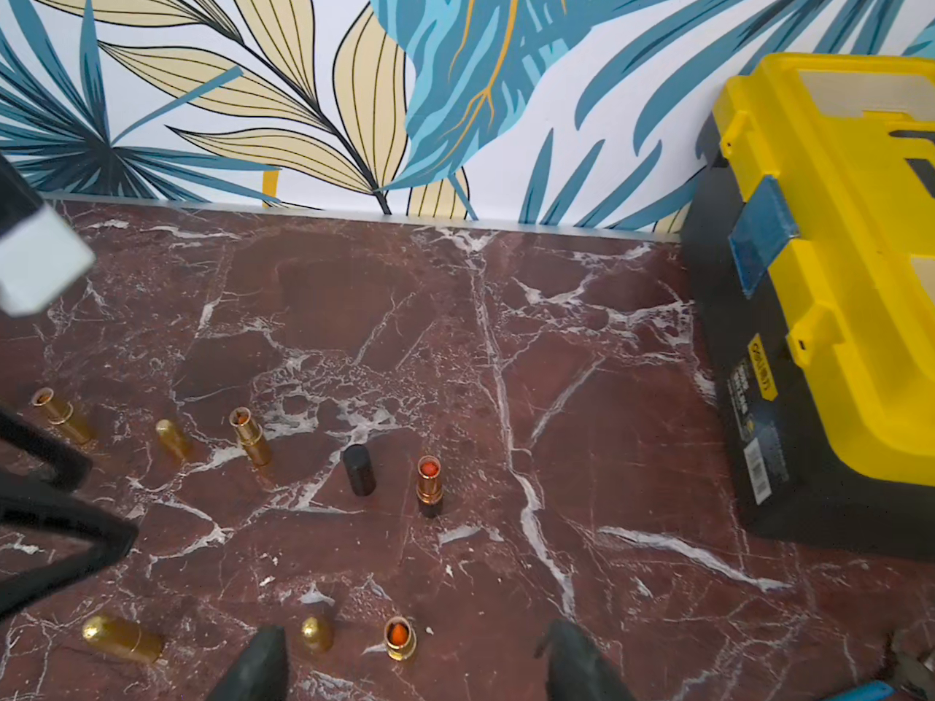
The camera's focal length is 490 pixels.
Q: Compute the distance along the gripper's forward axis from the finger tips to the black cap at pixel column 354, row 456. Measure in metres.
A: The black cap at pixel column 354, row 456 is 0.239 metres ahead.
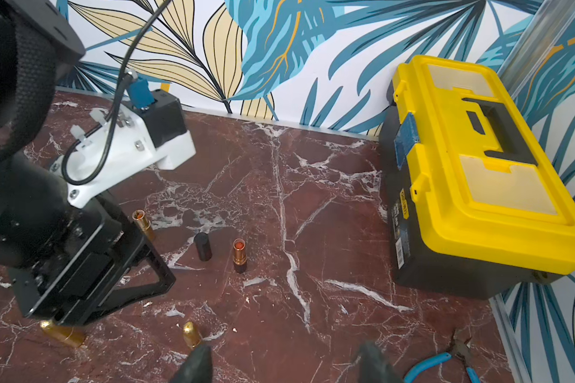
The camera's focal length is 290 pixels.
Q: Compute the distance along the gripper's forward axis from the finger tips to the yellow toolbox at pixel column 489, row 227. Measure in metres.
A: The yellow toolbox at pixel column 489, row 227 is 0.198 metres ahead.
